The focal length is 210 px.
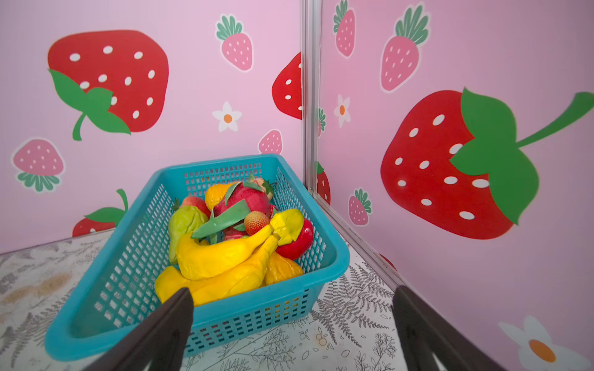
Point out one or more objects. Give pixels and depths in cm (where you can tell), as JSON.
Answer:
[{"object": "green pear", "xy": [183, 225], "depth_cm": 34.8}, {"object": "dragon fruit", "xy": [247, 200], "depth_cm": 35.3}, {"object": "red apple", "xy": [299, 240], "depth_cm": 27.1}, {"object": "fake fruits", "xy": [238, 237]}]

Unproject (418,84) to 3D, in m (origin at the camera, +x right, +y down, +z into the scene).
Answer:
(0.164, -0.118, 0.273)

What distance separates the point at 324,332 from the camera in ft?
0.836

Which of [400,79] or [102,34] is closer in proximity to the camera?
[400,79]

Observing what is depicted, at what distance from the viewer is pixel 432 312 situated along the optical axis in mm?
74

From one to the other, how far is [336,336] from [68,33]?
0.595m

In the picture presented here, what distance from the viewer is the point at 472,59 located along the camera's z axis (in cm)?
21.5

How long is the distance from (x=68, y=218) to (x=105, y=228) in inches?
2.48

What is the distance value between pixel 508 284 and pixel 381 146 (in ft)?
0.723

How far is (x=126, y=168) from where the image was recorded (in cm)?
44.2

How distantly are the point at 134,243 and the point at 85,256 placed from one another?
7.81 inches

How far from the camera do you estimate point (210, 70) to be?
1.441ft

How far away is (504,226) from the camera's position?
0.216 meters

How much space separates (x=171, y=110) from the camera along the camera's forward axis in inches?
17.24

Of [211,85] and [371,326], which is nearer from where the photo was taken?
[371,326]

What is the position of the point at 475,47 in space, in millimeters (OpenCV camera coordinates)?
(184, -126, 210)

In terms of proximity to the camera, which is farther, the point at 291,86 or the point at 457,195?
the point at 291,86

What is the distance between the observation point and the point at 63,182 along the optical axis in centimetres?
41.0
